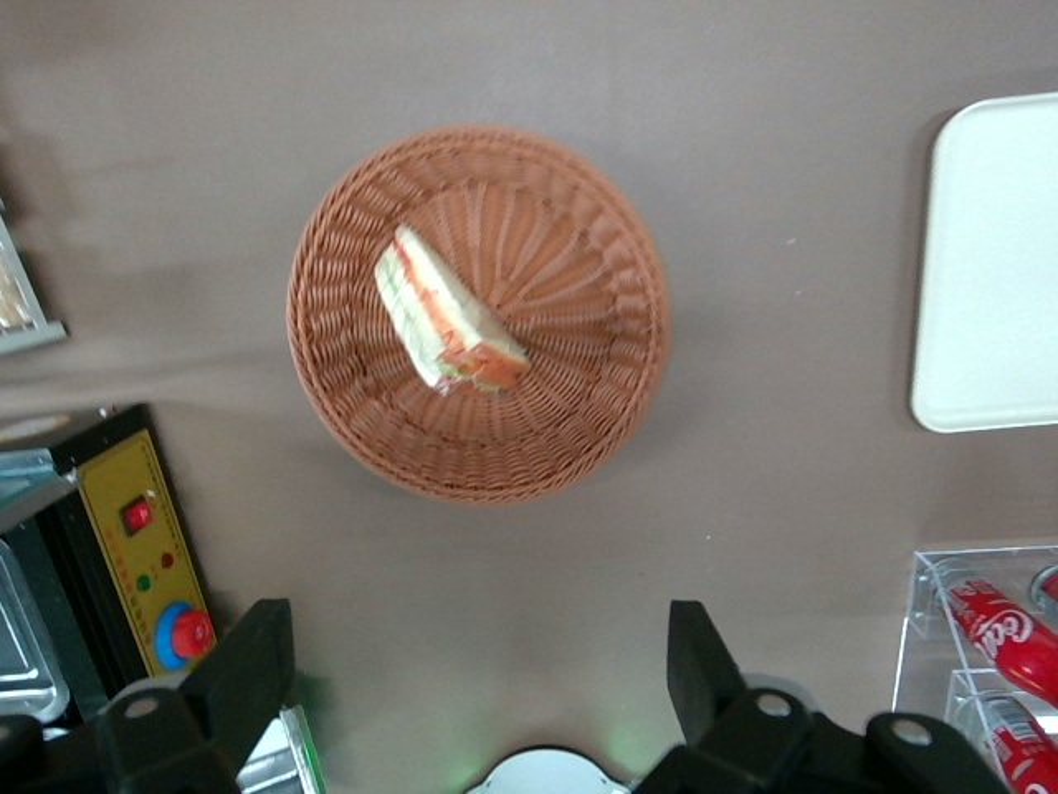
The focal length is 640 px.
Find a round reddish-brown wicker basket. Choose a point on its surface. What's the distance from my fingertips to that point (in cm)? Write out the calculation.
Where the fingertips would meet: at (485, 611), depth ≈ 16.3 cm
Round reddish-brown wicker basket: at (534, 230), depth ≈ 50.9 cm
Forward = object depth − fingertip depth = 50.9 − 16.3 = 34.6 cm
Right of the fingertips ≈ 1.3 cm
Down from the fingertips ≈ -19.1 cm
Total distance = √(forward² + right² + down²) = √(34.6² + 1.3² + (-19.1)²) = 39.5 cm
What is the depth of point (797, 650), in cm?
64.0
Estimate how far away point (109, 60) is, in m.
0.490
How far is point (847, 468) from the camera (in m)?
0.579
